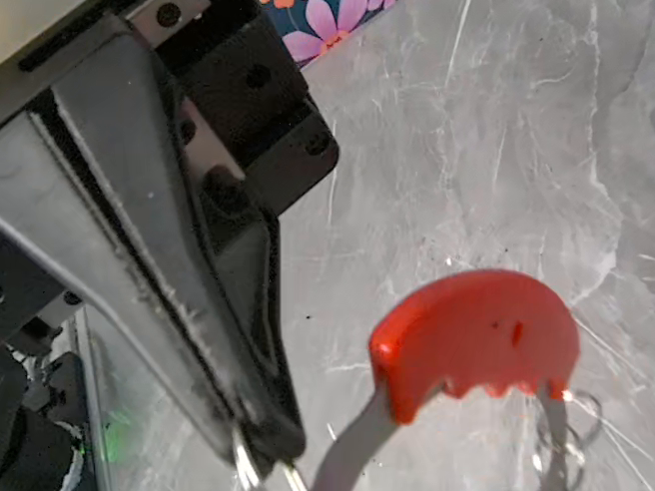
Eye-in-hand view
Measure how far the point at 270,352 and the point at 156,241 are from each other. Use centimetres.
3.0 cm
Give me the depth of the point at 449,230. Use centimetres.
52.8 cm
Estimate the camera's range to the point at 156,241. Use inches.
4.8 in
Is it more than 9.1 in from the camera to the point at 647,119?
Yes
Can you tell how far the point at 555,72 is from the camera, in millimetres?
562 mm
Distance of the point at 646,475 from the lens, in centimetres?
38.9 cm
